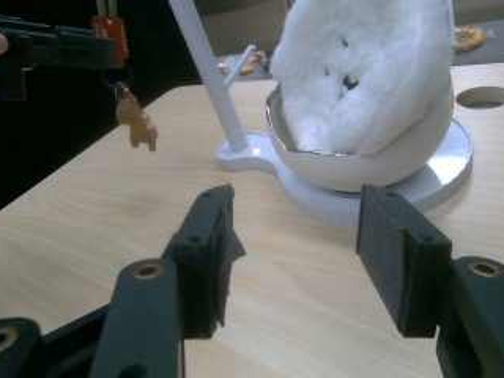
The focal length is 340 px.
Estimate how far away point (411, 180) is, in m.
0.263
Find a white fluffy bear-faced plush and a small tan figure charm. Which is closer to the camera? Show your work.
White fluffy bear-faced plush: at (364, 52), depth ≈ 20.2 cm
Small tan figure charm: at (133, 117), depth ≈ 32.1 cm
Depths: 20.2 < 32.1
Answer: white fluffy bear-faced plush
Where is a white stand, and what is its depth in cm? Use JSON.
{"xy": [246, 153], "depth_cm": 37.3}
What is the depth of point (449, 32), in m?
0.164
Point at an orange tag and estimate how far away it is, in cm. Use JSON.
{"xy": [107, 24], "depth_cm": 27.6}
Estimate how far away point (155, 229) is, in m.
0.337
